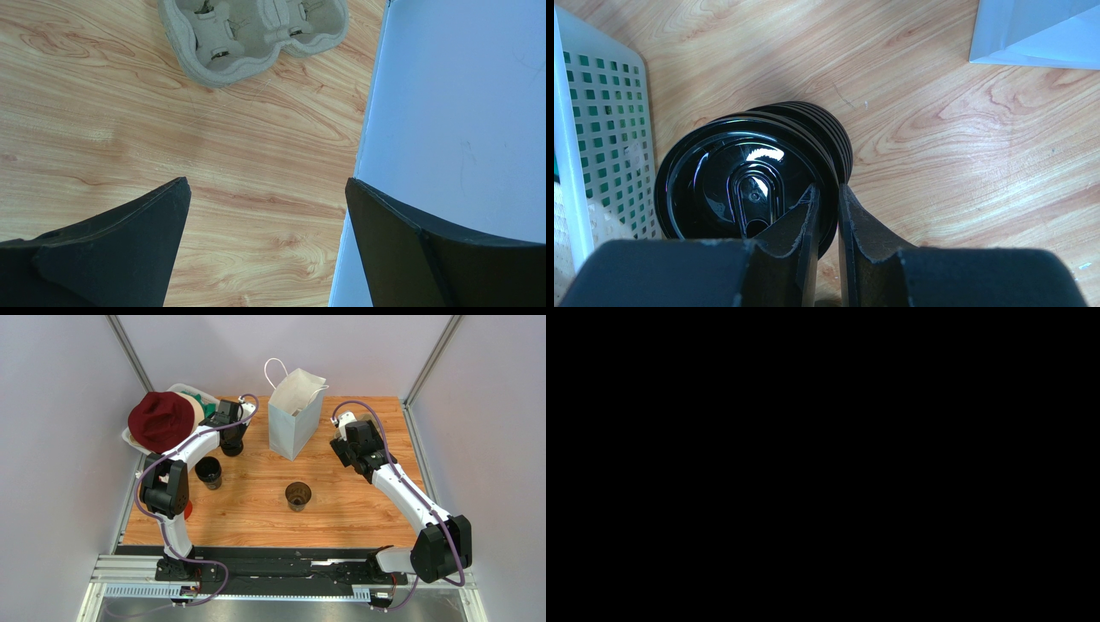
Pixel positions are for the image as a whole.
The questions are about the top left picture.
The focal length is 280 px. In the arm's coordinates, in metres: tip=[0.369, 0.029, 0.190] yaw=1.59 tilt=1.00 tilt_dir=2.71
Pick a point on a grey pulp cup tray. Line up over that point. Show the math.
Grey pulp cup tray: pixel (250, 32)
Spot straight below the gripper: (179, 166)
Error right in the image ≈ 0.060 m
Error up in the image ≈ 0.140 m
Image right, in the arm's axes = (cos(yaw), sin(yaw)) = (cos(1.59), sin(1.59)) = (-0.019, 1.000)
Image up, in the arm's axes = (-sin(yaw), cos(yaw)) = (-1.000, -0.019)
Move = error right × image right + error up × image up = 0.060 × (-0.019, 1.000) + 0.140 × (-1.000, -0.019) = (-0.141, 0.057) m
Goal = tip + move = (0.369, 0.029) + (-0.141, 0.057) = (0.228, 0.086) m
Distance to move = √((-0.141)² + 0.057²) = 0.152 m
Lined up before moving (within 0.02 m)? 0.152 ≥ 0.02, so no
